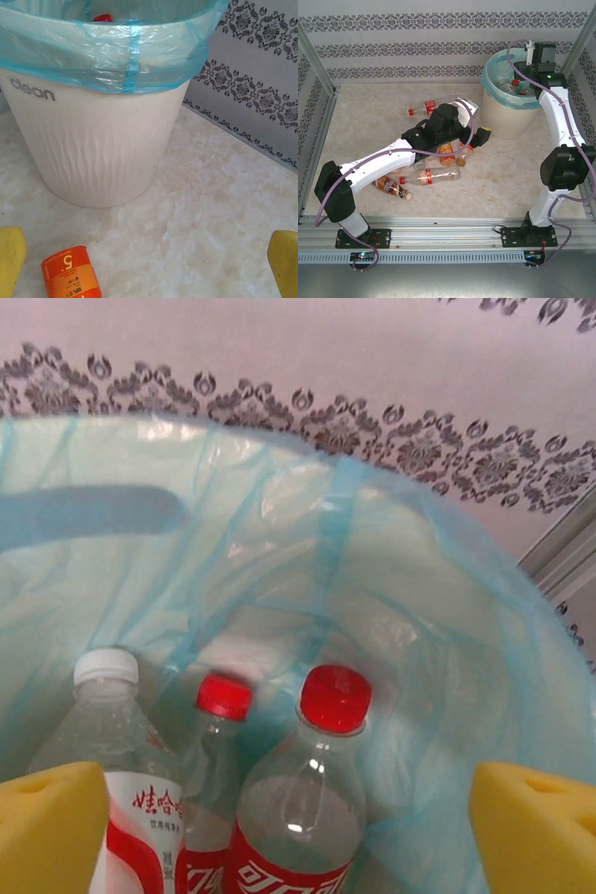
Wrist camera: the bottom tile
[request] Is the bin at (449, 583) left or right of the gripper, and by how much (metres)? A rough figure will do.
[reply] right 0.05 metres
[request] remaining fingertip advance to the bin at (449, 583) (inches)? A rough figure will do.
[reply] about 3 inches
